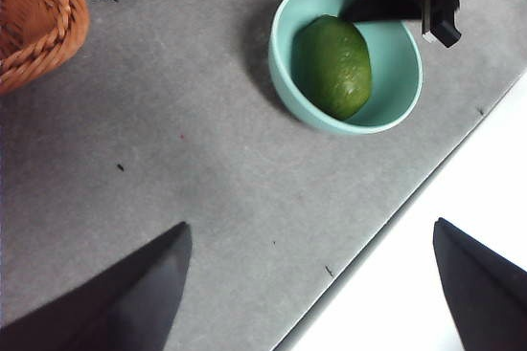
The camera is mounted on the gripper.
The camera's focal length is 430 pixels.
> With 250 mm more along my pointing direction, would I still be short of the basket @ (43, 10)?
No
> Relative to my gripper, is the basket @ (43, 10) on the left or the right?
Left, no doubt.
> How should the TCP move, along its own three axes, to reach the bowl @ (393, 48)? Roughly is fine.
Looks like 63 mm to the right, 9 mm up and 244 mm forward.
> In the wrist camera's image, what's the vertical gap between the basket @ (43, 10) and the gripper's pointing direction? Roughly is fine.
Roughly 48 mm up.
